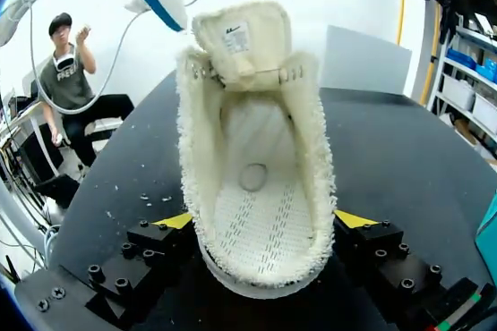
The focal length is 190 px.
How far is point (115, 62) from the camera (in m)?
1.163
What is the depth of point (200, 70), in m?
0.113
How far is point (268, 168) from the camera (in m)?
0.144
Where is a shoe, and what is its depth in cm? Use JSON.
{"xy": [258, 177], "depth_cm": 13.8}
